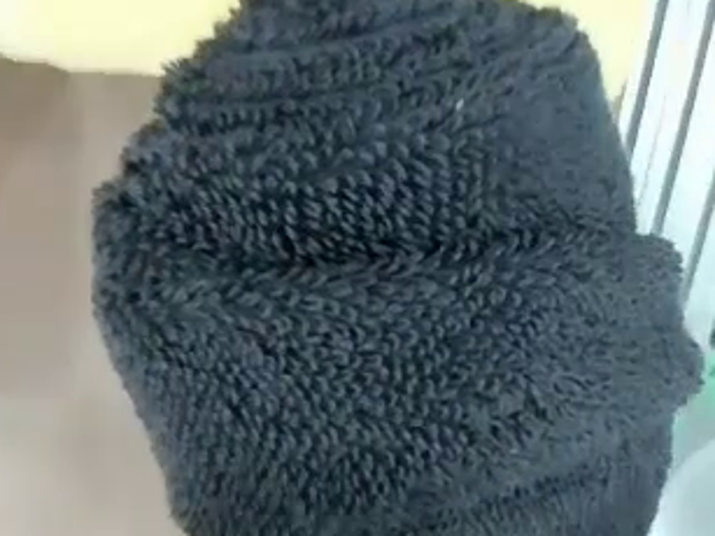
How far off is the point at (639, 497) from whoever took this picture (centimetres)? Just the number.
9.6
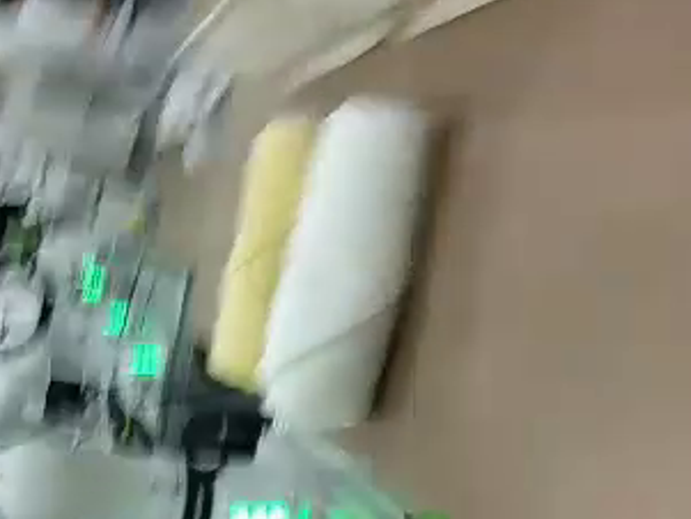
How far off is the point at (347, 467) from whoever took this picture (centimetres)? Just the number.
93.2
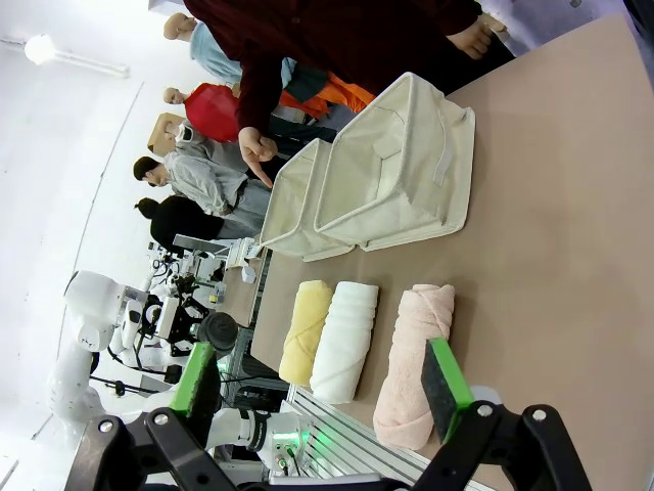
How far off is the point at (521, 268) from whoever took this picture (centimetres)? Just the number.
40.3
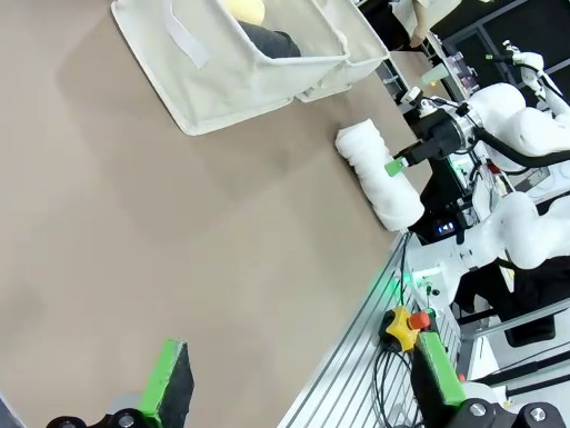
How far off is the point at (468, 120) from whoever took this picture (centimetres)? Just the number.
69.9
